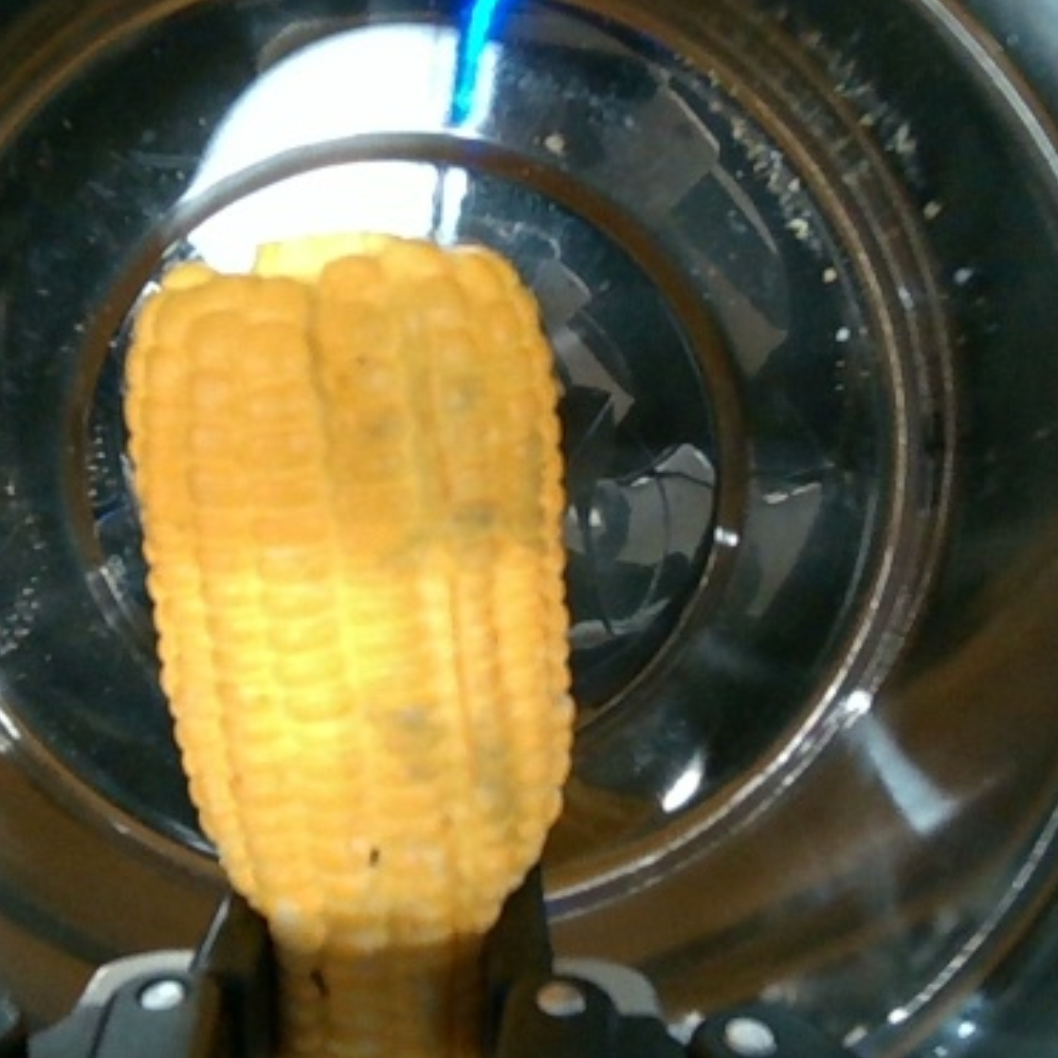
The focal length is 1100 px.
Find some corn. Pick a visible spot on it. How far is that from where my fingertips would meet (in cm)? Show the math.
Where the fingertips would meet: at (395, 917), depth ≈ 16.4 cm
Corn: at (337, 405), depth ≈ 11.1 cm
Forward = object depth - fingertip depth = 11.1 - 16.4 = -5.3 cm
Right of the fingertips ≈ -0.2 cm
Down from the fingertips ≈ -7.1 cm
Total distance = √(forward² + right² + down²) = √((-5.3)² + (-0.2)² + (-7.1)²) = 8.9 cm
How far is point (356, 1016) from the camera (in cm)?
12.7
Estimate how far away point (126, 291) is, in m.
0.209
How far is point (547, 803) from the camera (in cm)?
13.4
